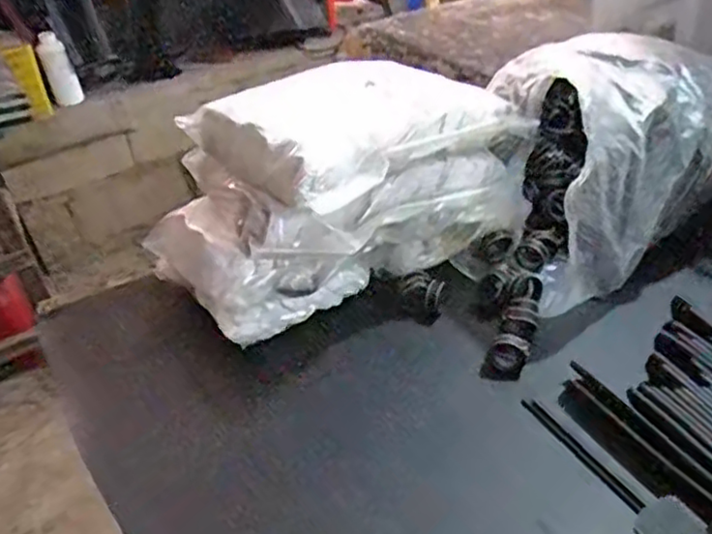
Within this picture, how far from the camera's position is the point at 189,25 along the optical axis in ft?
8.422

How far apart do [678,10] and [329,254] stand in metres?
0.566

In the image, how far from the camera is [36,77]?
6.754 feet

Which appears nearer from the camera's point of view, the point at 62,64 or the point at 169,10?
the point at 62,64

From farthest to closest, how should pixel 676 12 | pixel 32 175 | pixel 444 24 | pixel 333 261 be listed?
1. pixel 32 175
2. pixel 444 24
3. pixel 676 12
4. pixel 333 261

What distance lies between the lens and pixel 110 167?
2.467 meters

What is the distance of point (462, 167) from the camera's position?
0.623 metres

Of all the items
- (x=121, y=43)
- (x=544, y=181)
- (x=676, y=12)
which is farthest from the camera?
(x=121, y=43)

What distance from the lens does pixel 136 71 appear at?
265.9 cm

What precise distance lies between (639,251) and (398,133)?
9.84 inches

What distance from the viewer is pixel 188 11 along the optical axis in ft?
8.632

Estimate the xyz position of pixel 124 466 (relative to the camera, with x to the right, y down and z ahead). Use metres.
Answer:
(-0.221, 0.190, 0.631)

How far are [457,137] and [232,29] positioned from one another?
2347 mm

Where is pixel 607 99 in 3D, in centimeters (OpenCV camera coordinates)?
(20.4, -13.7, 54.0)

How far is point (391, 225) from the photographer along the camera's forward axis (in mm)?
610

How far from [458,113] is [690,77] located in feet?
0.718

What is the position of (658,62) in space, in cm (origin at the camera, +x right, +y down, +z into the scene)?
(28.3, -19.1, 61.9)

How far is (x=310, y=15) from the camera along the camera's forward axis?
2.697 m

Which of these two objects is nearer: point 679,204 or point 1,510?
point 679,204

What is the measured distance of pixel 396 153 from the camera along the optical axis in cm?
55.8

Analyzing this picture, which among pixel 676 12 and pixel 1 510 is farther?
pixel 1 510

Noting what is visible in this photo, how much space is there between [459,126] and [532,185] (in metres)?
0.133

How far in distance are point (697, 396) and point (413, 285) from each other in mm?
250
